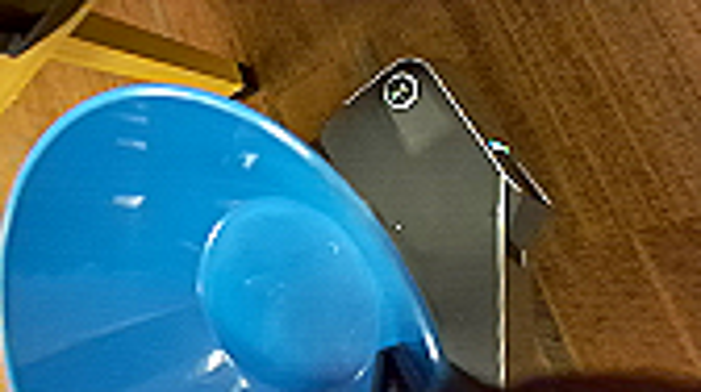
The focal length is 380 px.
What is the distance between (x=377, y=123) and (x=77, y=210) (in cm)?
48.3

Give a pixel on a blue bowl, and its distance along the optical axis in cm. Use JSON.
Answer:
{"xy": [214, 252], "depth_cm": 19.5}

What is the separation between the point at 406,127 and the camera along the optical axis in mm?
576

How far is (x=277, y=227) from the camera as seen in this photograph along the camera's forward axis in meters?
0.180

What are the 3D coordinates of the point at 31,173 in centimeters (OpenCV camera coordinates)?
(-12.6, -0.9, 14.9)

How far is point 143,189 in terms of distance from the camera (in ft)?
0.556

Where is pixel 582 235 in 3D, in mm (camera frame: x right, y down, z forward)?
(448, 77, 725)

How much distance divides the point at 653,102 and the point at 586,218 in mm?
231

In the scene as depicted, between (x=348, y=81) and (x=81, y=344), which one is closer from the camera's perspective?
(x=81, y=344)

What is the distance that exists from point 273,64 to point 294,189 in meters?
0.974

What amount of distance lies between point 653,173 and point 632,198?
0.053 meters

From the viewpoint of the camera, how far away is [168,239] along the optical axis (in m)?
0.185

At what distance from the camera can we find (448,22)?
810mm

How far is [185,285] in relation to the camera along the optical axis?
195mm

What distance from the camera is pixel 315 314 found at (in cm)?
16.9

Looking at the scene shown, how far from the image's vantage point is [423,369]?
0.102 meters

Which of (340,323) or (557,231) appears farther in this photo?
(557,231)
